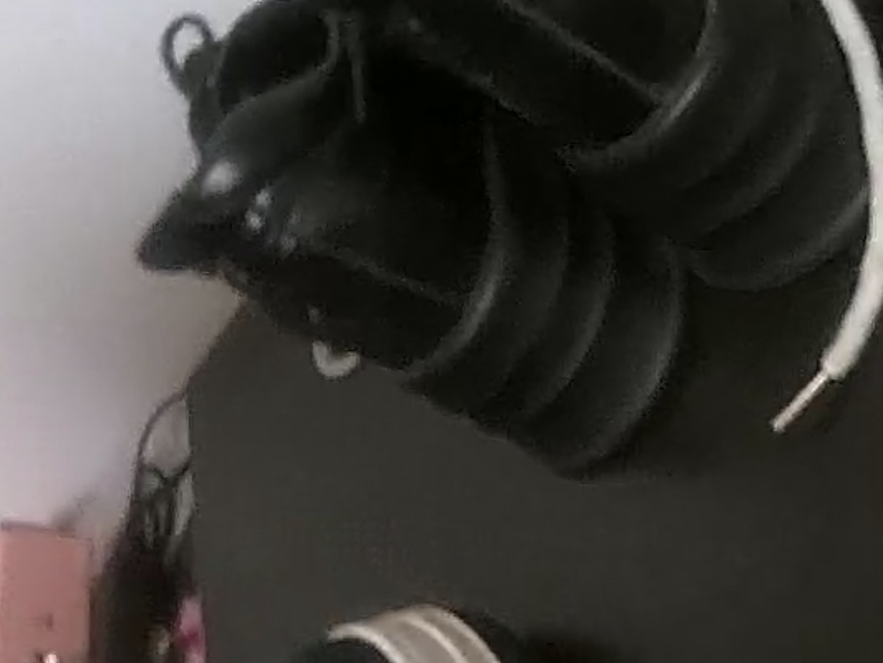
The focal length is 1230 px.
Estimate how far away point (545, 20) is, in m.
0.254
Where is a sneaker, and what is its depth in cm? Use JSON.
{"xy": [357, 194], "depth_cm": 30.2}
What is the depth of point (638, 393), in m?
0.341
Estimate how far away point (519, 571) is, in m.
0.374
